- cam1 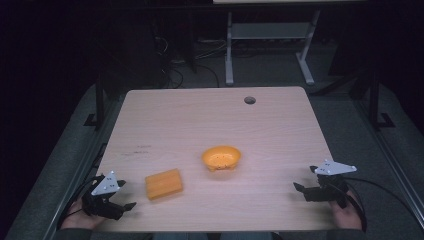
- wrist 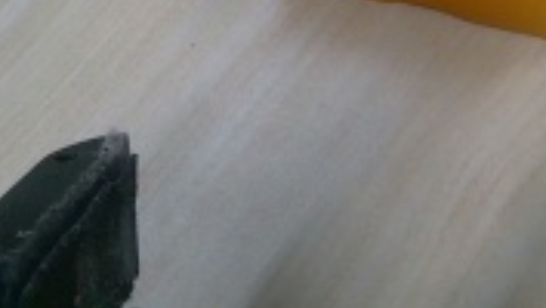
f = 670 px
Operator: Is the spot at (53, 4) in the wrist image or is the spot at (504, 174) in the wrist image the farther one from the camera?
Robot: spot at (53, 4) in the wrist image
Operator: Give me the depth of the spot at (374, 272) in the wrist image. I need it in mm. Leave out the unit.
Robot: 130
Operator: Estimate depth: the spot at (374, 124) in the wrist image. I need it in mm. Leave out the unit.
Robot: 138
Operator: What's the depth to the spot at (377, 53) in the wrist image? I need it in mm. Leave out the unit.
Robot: 143
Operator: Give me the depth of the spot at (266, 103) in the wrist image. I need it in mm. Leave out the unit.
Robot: 144
